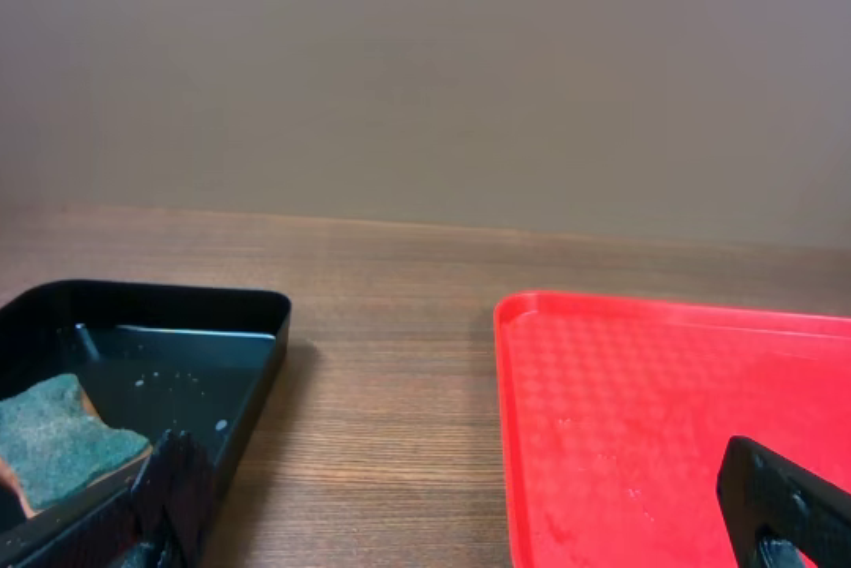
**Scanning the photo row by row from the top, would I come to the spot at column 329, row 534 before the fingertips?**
No.

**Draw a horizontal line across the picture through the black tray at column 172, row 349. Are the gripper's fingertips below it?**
Yes.

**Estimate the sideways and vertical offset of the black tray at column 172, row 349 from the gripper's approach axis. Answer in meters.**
It's 0.215 m left and 0.134 m down in the gripper's frame.

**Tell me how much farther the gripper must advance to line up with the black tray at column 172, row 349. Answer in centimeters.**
Something like 24.3 cm.

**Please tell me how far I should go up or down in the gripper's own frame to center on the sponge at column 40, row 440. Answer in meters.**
The up/down move of the end effector in its own frame that lines it up with the sponge at column 40, row 440 is 0.112 m down.

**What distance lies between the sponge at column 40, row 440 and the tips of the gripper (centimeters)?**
27.3 cm from the fingertips.

